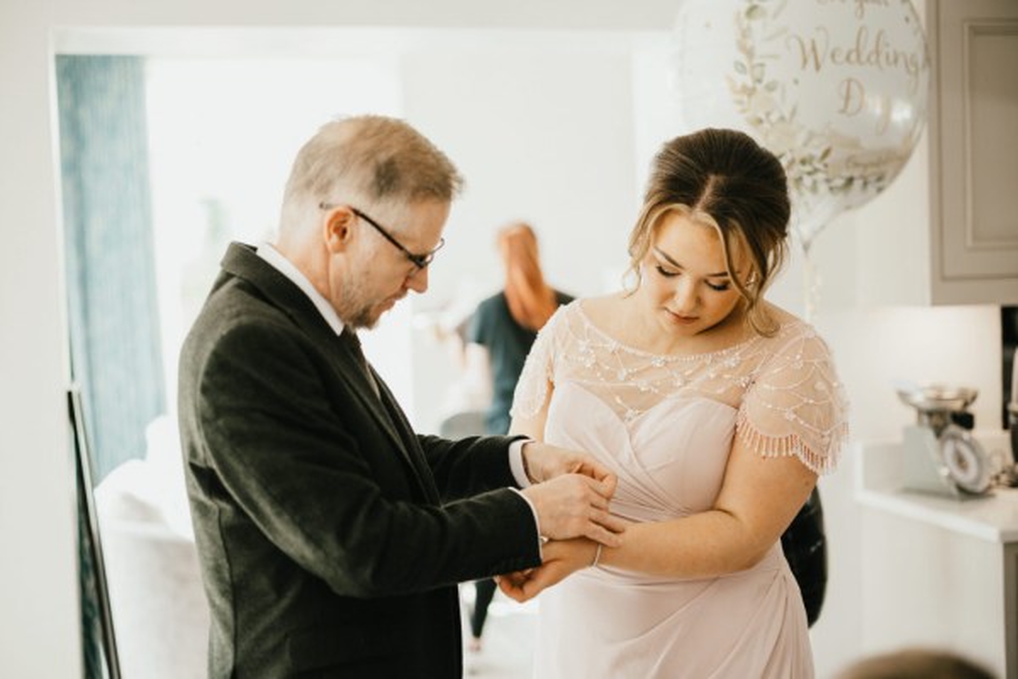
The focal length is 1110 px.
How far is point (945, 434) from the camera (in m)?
2.994
